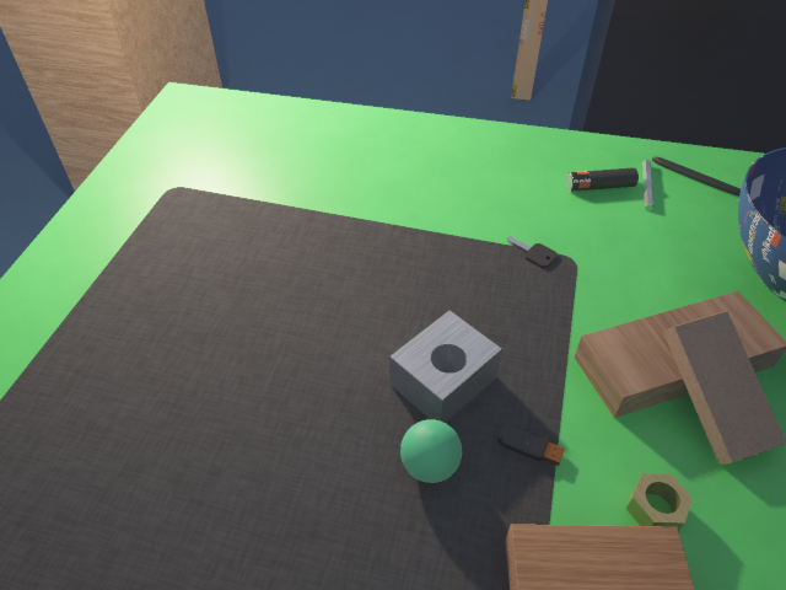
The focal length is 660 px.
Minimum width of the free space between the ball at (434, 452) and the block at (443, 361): 1.1cm
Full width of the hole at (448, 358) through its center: 2.5cm
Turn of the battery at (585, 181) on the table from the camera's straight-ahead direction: 83 deg
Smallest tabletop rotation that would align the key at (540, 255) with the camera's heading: 49 deg
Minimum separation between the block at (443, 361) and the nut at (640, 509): 11.8cm
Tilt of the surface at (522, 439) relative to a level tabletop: 1 deg
